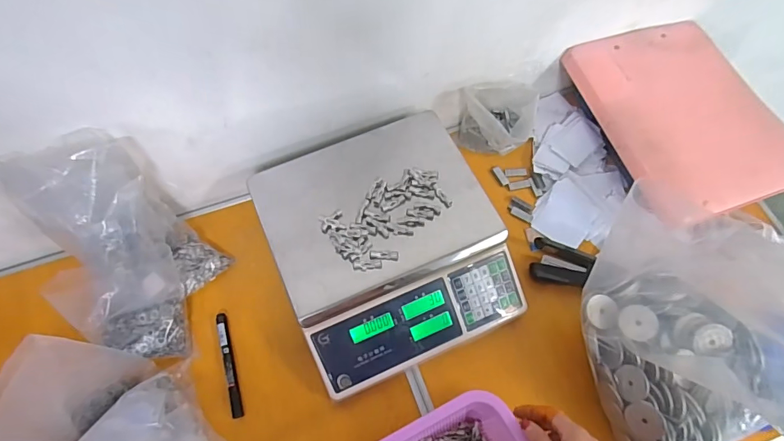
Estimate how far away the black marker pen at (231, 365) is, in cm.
58.8
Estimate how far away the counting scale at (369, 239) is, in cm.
59.7
